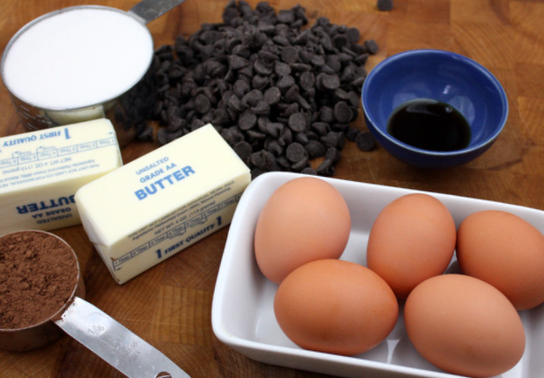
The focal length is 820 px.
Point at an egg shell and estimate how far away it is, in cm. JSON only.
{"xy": [335, 307], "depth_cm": 35.3}
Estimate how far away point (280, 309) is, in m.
0.365
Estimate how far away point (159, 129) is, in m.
0.488
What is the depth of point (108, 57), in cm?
47.9
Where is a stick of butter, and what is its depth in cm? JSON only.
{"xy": [163, 202], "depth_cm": 41.5}
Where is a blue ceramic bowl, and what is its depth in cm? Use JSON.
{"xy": [441, 88], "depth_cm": 49.0}
